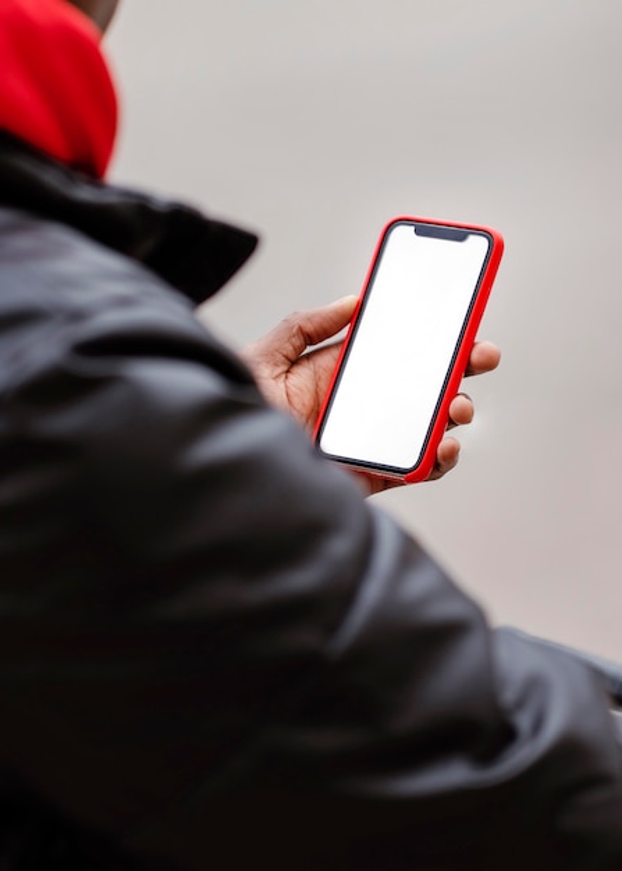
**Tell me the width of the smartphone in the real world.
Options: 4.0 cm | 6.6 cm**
6.6 cm

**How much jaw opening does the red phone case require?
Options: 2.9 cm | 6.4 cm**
6.4 cm

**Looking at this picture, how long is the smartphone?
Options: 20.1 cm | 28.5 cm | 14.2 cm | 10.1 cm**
14.2 cm

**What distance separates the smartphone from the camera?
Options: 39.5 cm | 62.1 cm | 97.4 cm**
97.4 cm

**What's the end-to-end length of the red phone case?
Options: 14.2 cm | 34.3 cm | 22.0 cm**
14.2 cm

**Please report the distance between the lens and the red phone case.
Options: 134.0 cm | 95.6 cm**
95.6 cm

